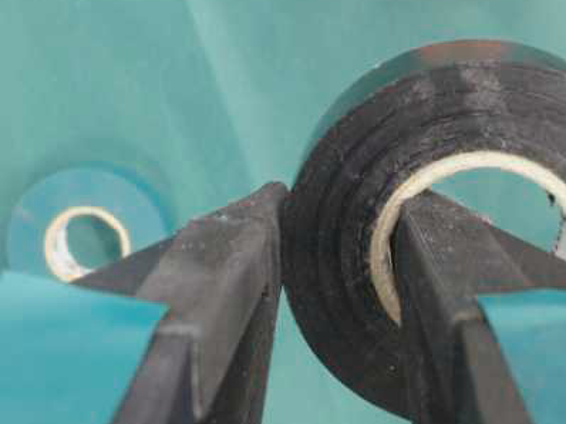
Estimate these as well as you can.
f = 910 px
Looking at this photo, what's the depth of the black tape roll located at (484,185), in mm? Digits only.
412

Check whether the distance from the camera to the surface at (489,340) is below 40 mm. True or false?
False.

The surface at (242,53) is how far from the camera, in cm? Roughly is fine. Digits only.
41

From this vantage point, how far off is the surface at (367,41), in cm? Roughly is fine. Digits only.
40

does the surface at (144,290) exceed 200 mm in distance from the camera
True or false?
False.

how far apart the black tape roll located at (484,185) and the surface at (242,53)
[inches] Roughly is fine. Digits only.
5

